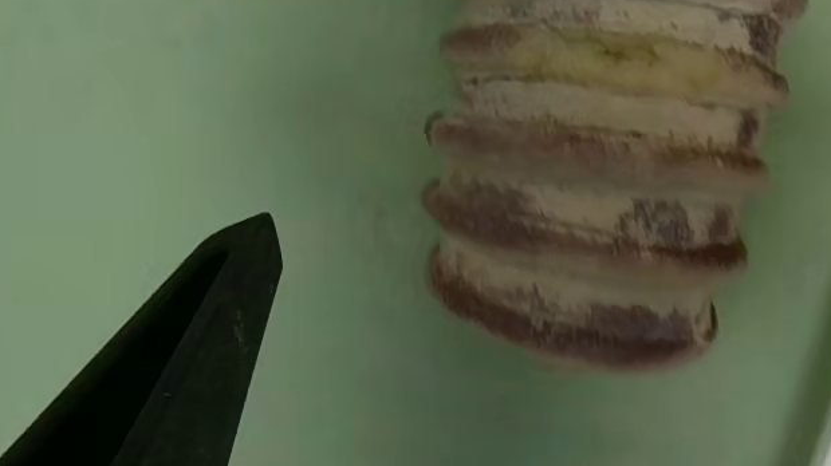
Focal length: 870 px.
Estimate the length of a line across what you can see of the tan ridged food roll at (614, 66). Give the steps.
Actual size ≈ 6.3 cm
Edges: (443, 45), (787, 88)
Size in the image = √((787 - 443)² + (88 - 45)²) = 347 px
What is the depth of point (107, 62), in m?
0.205
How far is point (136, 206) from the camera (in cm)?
20.9
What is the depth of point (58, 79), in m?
0.208
